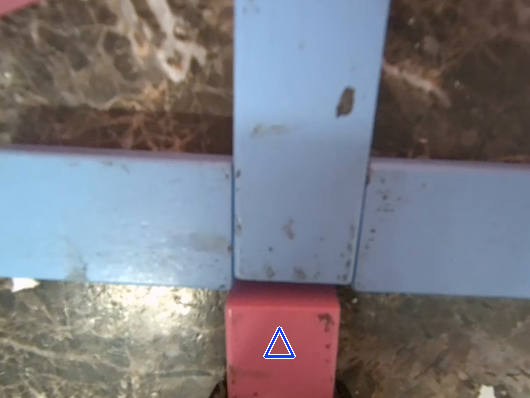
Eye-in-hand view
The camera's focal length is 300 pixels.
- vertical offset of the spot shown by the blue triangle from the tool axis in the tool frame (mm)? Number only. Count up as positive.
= +32
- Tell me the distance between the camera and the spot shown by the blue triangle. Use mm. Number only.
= 72
